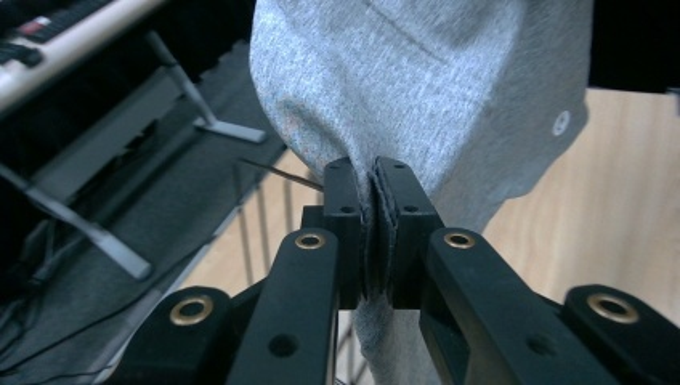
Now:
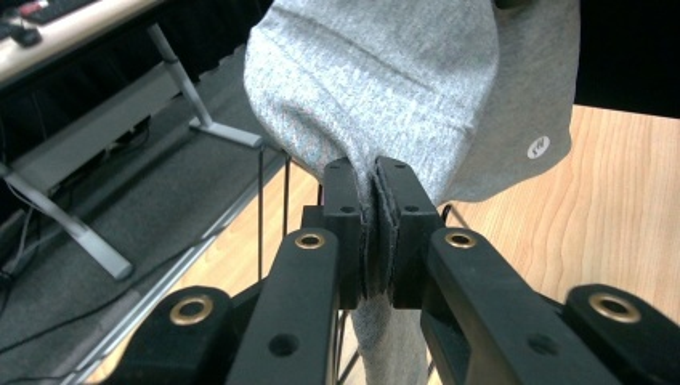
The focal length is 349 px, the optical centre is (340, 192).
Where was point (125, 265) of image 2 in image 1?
[145, 266]
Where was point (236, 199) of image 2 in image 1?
[245, 195]
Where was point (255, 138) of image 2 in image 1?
[259, 134]
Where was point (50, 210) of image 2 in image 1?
[71, 219]
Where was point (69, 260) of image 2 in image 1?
[93, 264]
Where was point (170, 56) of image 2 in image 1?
[169, 60]
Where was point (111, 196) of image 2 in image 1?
[126, 201]
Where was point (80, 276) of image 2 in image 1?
[105, 279]
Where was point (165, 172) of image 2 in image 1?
[176, 174]
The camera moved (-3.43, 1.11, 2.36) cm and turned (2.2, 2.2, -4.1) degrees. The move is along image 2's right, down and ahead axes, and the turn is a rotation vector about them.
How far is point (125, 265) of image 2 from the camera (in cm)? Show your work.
Same point in image 1: (145, 266)
Lens distortion: small
With the camera's turn undone = (145, 266) rotated by (-2.2, -2.2, 4.1) degrees = (120, 267)
Shift in x = 120 - 125 = -5 px, too small to triangulate
Depth: about 125.4 cm
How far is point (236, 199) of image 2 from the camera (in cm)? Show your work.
Same point in image 1: (245, 195)
Lens distortion: small
With the camera's turn undone = (245, 195) rotated by (-2.2, -2.2, 4.1) degrees = (230, 201)
Shift in x = 230 - 236 = -6 px, too small to triangulate
Depth: about 143.3 cm
